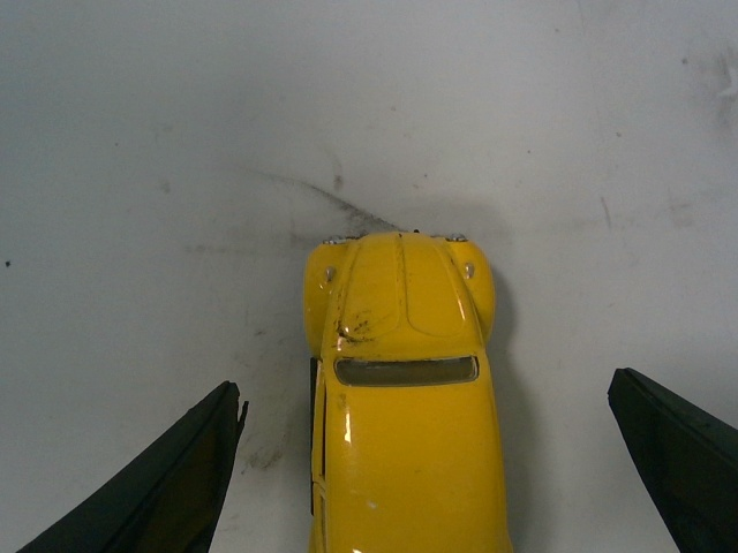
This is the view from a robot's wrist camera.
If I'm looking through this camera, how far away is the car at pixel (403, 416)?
Roughly 0.091 m.

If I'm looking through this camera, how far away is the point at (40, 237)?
Roughly 0.135 m.

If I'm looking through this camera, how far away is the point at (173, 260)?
Roughly 0.135 m.

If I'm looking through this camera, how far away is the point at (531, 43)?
Roughly 0.158 m.

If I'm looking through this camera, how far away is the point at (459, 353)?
Roughly 0.100 m.

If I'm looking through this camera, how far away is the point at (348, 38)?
Roughly 0.156 m.

